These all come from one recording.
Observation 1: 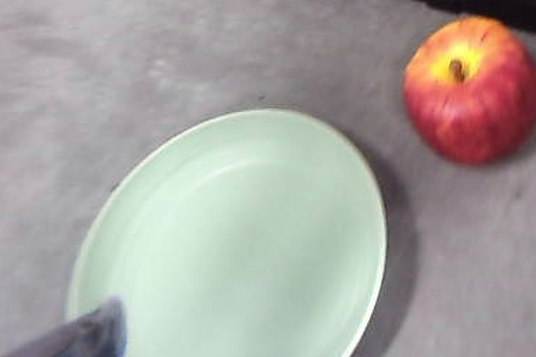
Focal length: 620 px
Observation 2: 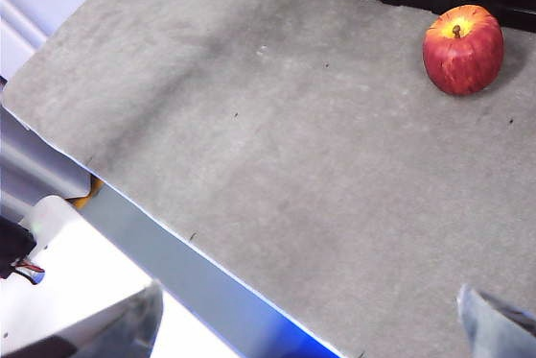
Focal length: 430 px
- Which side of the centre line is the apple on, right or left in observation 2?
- right
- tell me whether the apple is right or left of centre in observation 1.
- right
